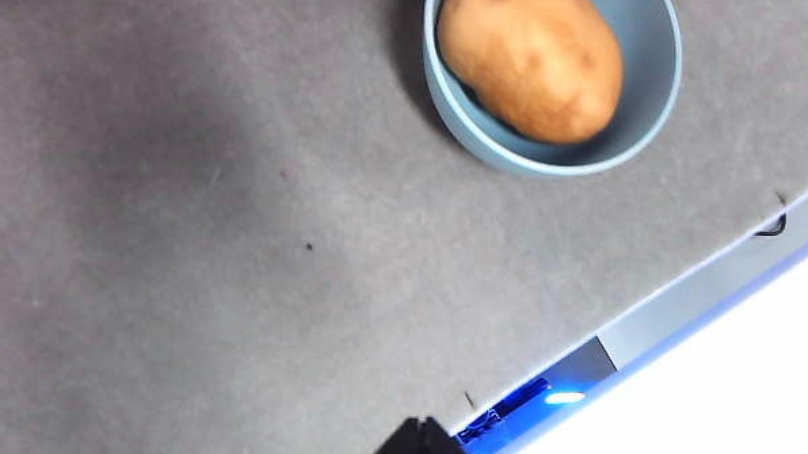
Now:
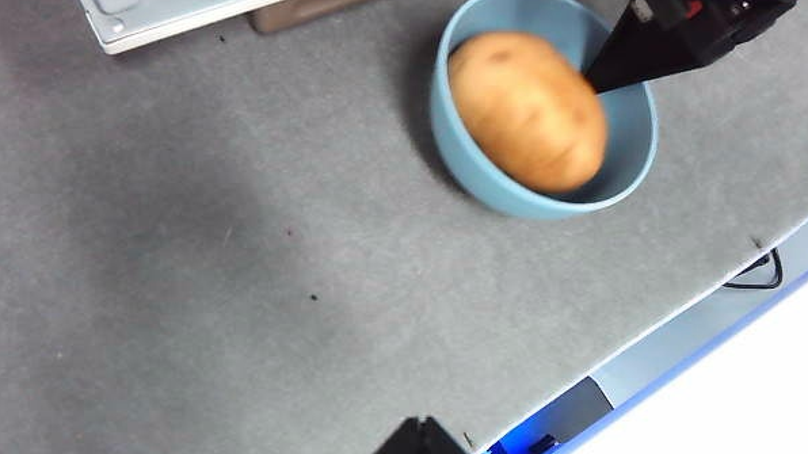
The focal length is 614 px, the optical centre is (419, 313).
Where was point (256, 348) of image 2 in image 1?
[248, 300]
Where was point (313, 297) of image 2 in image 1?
[309, 246]
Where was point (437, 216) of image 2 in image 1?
[443, 160]
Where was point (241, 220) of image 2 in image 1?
[231, 159]
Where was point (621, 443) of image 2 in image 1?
[627, 406]
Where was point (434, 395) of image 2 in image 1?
[435, 352]
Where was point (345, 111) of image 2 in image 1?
[345, 38]
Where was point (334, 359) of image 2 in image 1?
[330, 314]
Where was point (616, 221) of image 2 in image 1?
[635, 170]
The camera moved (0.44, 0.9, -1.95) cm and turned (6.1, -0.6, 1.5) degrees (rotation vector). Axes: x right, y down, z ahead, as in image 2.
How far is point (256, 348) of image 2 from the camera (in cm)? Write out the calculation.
Match in image 1: (248, 300)
Lens distortion: small
With the camera's turn undone = (248, 300) rotated by (-6.1, 0.6, -1.5) degrees = (255, 370)
Disparity in y = 370 - 348 = 22 px
Pixels from centre = 370 - 313 = 57 px
Depth = (focal length × move down - pixels from centre × move ahead) / disparity = (614 × 0.9 - 57 × (-1.95)) / 22 = (552.6 - (-111.15)) / 22 = 663.75 / 22 = 30.2 cm
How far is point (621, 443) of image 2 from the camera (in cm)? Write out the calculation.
Match in image 1: (627, 406)
Lens distortion: small
With the camera's turn undone = (627, 406) rotated by (-6.1, 0.6, -1.5) degrees = (642, 469)
Disparity in y = 469 - 443 = 26 px
Pixels from centre = 469 - 313 = 156 px
Depth = (focal length × move down - pixels from centre × move ahead) / disparity = (614 × 0.9 - 156 × (-1.95)) / 26 = (552.6 - (-304.2)) / 26 = 856.8 / 26 = 33.0 cm
